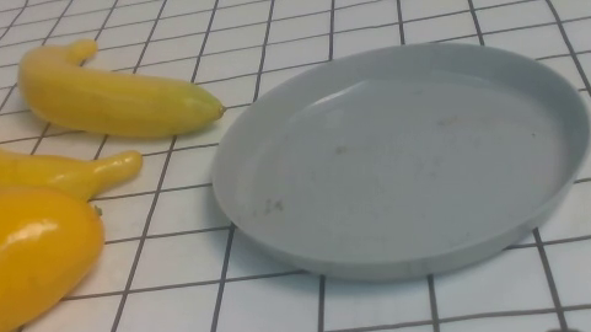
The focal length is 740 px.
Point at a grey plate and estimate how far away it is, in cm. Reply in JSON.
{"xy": [399, 160], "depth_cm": 39.1}
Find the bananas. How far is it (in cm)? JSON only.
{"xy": [113, 97], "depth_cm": 44.7}
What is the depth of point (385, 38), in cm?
50.2
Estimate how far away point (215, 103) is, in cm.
44.4
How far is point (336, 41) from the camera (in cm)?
51.3
